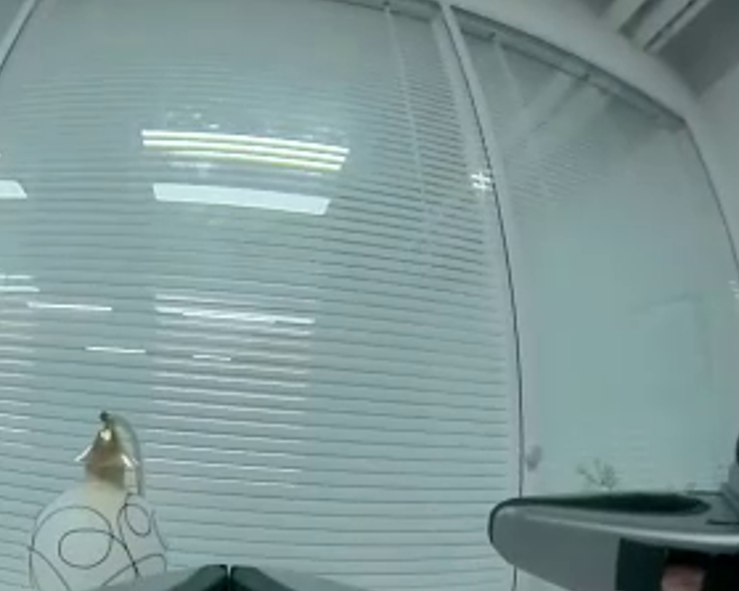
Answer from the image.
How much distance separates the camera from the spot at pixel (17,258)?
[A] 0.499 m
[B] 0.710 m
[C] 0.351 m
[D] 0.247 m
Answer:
[A]
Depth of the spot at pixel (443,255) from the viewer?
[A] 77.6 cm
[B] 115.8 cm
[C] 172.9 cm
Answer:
[A]
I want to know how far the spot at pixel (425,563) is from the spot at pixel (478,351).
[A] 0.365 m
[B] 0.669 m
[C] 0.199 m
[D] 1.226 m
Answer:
[A]
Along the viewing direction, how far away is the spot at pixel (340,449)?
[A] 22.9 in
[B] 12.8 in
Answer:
[A]
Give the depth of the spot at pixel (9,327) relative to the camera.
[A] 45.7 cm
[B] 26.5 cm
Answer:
[A]
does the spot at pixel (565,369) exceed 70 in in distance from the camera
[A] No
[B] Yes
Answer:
[A]
